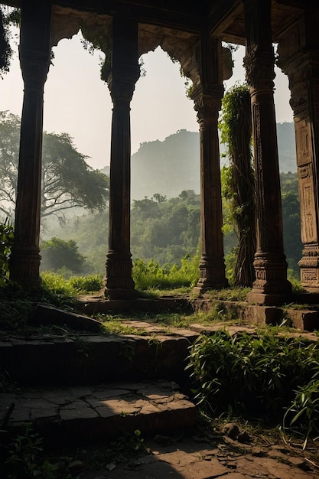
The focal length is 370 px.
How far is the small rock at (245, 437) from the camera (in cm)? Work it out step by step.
Edge pixels: (236, 438), (251, 438)
Physical span ≈ 11.6 cm
Apparent span = 251 − 236 = 15 px
Distance = focal length × physical span ÷ apparent span = 370 × 11.6 ÷ 15 = 286.1 cm
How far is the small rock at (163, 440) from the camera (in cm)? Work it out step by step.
Edge pixels: (153, 439), (171, 442)
Physical span ≈ 13.4 cm
Apparent span = √((171 − 153)² + (442 − 439)²) = 18 px
Distance = focal length × physical span ÷ apparent span = 370 × 13.4 ÷ 18 = 275.4 cm
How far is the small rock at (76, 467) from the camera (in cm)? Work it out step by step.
Edge pixels: (68, 468), (84, 463)
Physical span ≈ 10.7 cm
Apparent span = √((84 − 68)² + (468 − 463)²) = 17 px
Distance = focal length × physical span ÷ apparent span = 370 × 10.7 ÷ 17 = 232.9 cm
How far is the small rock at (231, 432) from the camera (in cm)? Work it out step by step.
Edge pixels: (223, 426), (239, 435)
Physical span ≈ 14.0 cm
Apparent span = √((239 − 223)² + (435 − 426)²) = 18 px
Distance = focal length × physical span ÷ apparent span = 370 × 14.0 ÷ 18 = 287.8 cm
